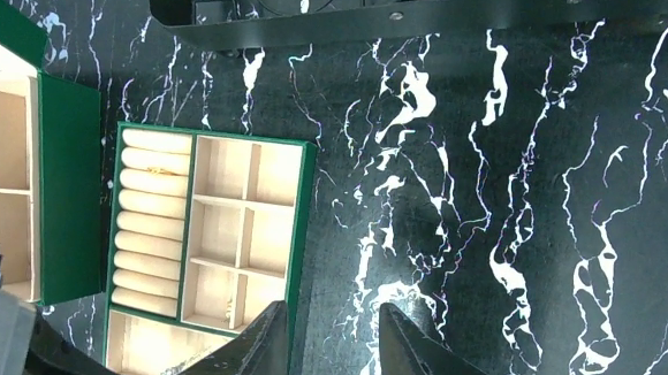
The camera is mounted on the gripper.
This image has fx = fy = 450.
* **the green box at (31, 123) camera distance (centimetres):** 31.7
* **the green box at (31, 123) lateral position vs fingertips (centimetres; positive means right):** -21.5
